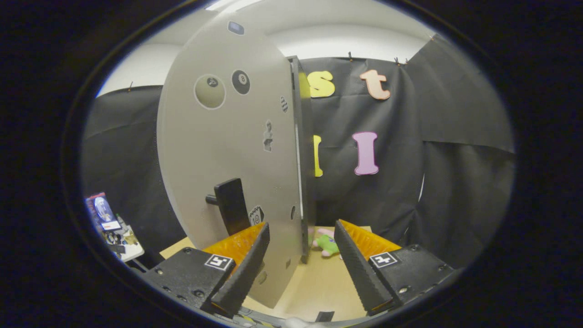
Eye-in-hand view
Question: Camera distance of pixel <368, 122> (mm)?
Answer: It's 821 millimeters away.

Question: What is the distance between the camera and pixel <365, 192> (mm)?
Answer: Around 907 millimeters.

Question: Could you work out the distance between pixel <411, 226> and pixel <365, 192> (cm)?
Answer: My estimate is 58.0 centimeters.

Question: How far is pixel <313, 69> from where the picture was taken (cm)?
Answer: Pixel <313, 69> sits about 84.1 centimeters away.

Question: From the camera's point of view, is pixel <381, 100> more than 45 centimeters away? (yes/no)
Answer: Yes.

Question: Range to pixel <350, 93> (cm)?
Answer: Close to 81.0 centimeters.

